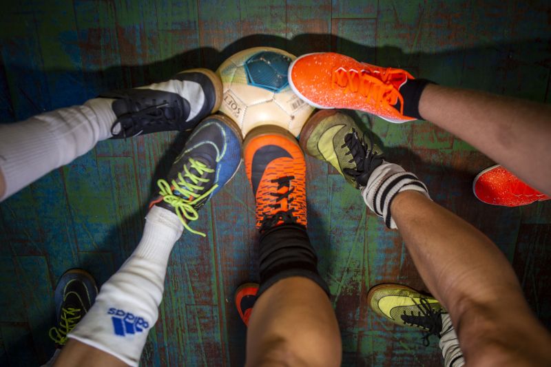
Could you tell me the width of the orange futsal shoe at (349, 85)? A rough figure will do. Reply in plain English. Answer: Approximately 0.09 metres.
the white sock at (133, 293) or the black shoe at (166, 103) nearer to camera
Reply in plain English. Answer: The nearer one is the white sock.
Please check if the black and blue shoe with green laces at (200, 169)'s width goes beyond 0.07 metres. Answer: yes
